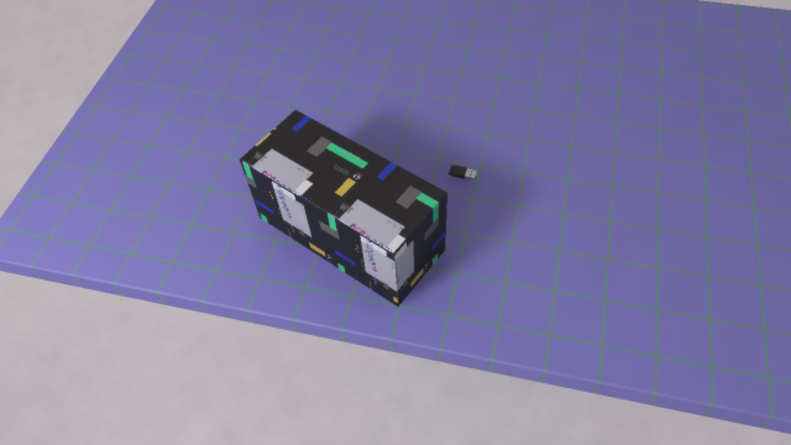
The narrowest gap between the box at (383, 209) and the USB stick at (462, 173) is 9 cm.
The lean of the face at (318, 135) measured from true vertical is 90 deg.
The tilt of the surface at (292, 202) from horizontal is 90 deg.
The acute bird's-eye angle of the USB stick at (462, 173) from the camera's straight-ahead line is 69 deg.
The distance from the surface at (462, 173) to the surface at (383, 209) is 18 cm.
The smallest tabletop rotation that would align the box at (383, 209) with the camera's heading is 50 deg.
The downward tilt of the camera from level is 54 deg.
